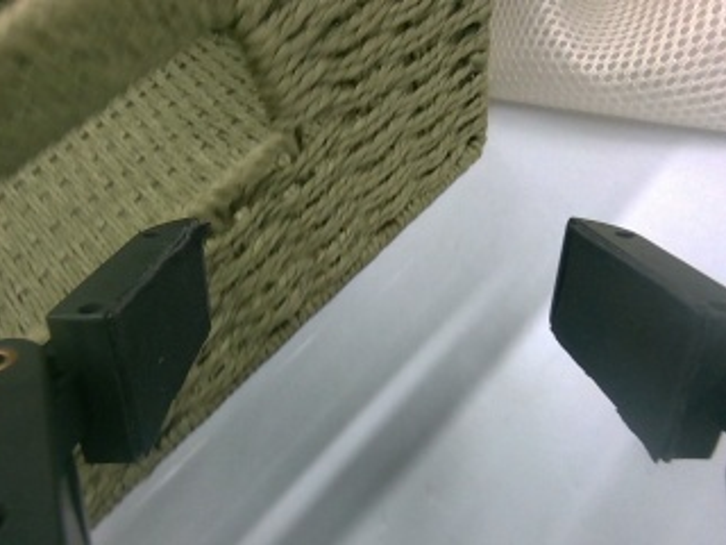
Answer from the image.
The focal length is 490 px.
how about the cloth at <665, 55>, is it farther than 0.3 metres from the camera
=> no
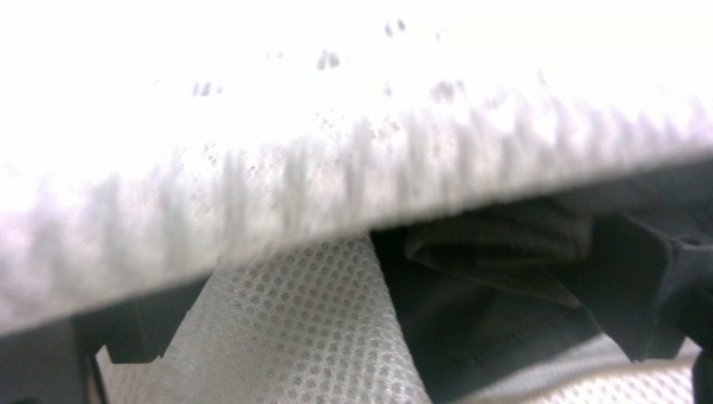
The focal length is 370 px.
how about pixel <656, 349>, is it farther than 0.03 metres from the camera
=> yes
